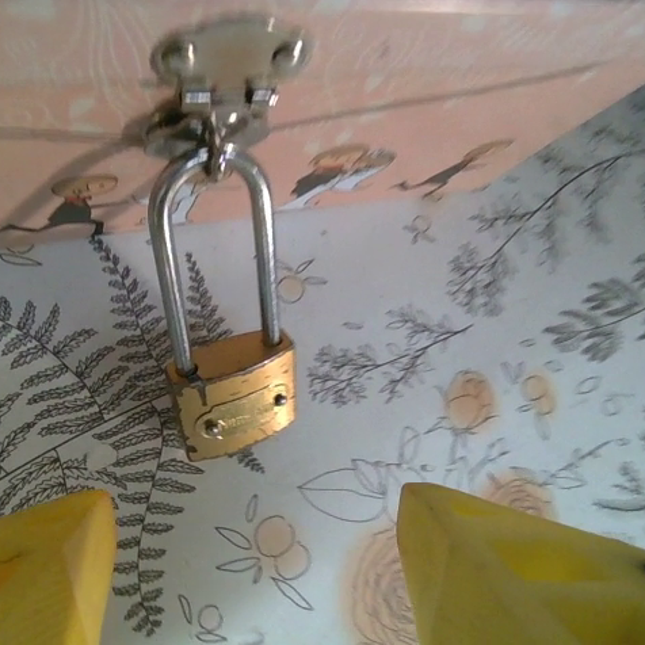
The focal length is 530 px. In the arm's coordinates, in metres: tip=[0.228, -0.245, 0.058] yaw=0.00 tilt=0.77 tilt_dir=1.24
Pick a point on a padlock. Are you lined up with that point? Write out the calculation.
Padlock: pixel (232, 403)
Spot straight below the gripper: (205, 499)
Offset right in the image ≈ 0.001 m
Offset up in the image ≈ 0.022 m
Image right, in the arm's axes = (cos(yaw), sin(yaw)) = (cos(0.00), sin(0.00)) = (1.000, 0.000)
Image up, in the arm's axes = (-sin(yaw), cos(yaw)) = (0.000, 1.000)
Move = offset right * image right + offset up * image up = 0.001 * (1.000, 0.000) + 0.022 * (0.000, 1.000) = (0.001, 0.022) m
Target = tip + move = (0.228, -0.245) + (0.001, 0.022) = (0.229, -0.223) m
Distance to move = sqrt(0.001^2 + 0.022^2) = 0.022 m
Lined up (within 0.02 m)? 0.022 >= 0.02, so no
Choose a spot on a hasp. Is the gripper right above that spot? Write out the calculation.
Hasp: pixel (221, 56)
Spot straight below the gripper: (205, 499)
Offset right in the image ≈ -0.016 m, ignoring height (the point only appears right of the landing spot because of the viewpoint)
Offset up in the image ≈ 0.064 m
Image right, in the arm's axes = (cos(yaw), sin(yaw)) = (cos(0.00), sin(0.00)) = (1.000, 0.000)
Image up, in the arm's axes = (-sin(yaw), cos(yaw)) = (0.000, 1.000)
Move = offset right * image right + offset up * image up = -0.016 * (1.000, 0.000) + 0.064 * (0.000, 1.000) = (-0.016, 0.064) m
Target = tip + move = (0.228, -0.245) + (-0.016, 0.064) = (0.212, -0.181) m
Distance to move = sqrt((-0.016)^2 + 0.064^2) = 0.066 m
Lined up (within 0.02 m)? 0.066 >= 0.02, so no
